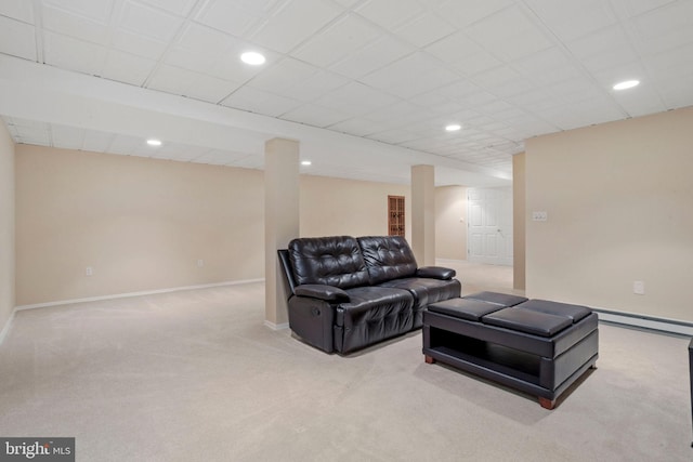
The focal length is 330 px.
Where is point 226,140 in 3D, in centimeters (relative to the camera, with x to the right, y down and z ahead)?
(-143, -109, 397)

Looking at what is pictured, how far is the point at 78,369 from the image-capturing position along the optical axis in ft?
8.90

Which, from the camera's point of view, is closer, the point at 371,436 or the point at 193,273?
the point at 371,436

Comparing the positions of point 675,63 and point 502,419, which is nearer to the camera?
point 502,419

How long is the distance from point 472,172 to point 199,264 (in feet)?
18.7

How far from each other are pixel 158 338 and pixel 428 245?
13.5 ft

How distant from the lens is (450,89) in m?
3.01

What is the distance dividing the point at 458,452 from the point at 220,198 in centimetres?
600

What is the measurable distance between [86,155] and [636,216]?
7563 millimetres

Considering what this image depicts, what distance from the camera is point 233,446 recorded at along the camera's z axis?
1.75 metres

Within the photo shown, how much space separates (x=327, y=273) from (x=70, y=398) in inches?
87.7

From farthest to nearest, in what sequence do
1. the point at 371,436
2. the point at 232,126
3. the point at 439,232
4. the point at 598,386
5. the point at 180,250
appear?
the point at 439,232 > the point at 180,250 > the point at 232,126 > the point at 598,386 > the point at 371,436

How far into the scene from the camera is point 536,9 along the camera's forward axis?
1.90m

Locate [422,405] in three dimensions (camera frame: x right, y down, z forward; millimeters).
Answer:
(492, 1123, 2145)

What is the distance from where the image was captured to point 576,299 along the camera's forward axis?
4.27 meters

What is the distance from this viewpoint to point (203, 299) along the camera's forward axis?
17.4ft

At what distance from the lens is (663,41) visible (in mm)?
2227

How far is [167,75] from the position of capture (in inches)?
105

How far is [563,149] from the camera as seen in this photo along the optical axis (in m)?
4.36

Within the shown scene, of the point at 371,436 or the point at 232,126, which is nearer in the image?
the point at 371,436

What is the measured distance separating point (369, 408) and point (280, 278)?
6.45 ft

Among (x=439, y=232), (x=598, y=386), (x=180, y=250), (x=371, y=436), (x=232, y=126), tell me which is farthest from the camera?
(x=439, y=232)

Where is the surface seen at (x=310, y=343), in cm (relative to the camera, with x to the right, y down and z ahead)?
(-35, 109, 322)
